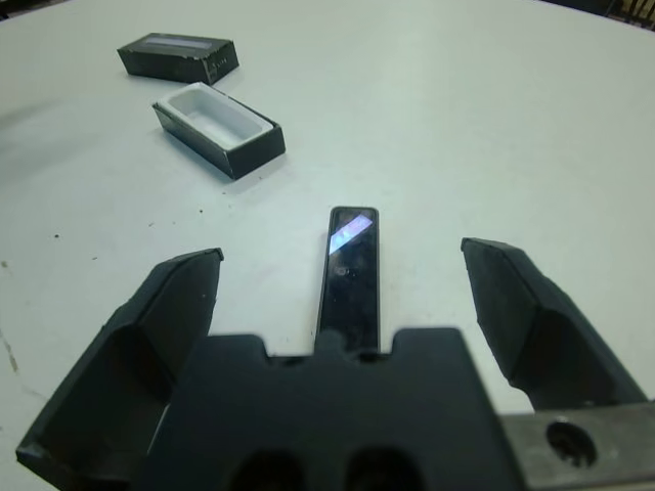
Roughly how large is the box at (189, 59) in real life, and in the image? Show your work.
Physical span ≈ 12.8 cm
Edge pixels: (117, 52), (238, 64)
Apparent span = √((238 − 117)² + (64 − 52)²) = 122 px
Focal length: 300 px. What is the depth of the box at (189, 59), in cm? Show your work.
Distance from the camera = focal length × physical span ÷ apparent span = 300 × 12.8 ÷ 122 = 31.5 cm
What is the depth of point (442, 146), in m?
0.24
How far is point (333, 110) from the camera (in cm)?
27.3
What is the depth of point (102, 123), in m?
0.27
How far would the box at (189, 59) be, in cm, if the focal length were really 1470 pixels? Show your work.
Distance from the camera = focal length × physical span ÷ apparent span = 1470 × 12.8 ÷ 122 = 154.2 cm
